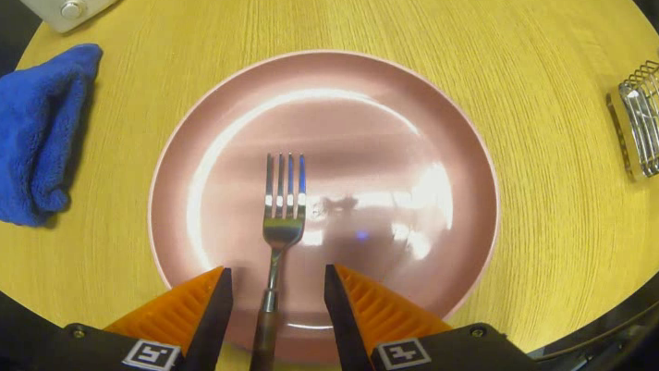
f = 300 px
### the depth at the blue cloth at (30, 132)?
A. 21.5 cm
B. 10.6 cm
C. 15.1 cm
C. 15.1 cm

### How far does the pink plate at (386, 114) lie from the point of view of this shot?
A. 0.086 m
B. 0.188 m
B. 0.188 m

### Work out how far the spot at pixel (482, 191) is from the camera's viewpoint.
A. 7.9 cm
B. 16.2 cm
B. 16.2 cm

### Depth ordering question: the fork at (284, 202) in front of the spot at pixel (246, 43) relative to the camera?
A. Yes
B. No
A. Yes

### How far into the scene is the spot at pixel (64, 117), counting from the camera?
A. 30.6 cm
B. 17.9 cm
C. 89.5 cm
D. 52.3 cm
B. 17.9 cm

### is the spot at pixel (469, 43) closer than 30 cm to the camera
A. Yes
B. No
A. Yes

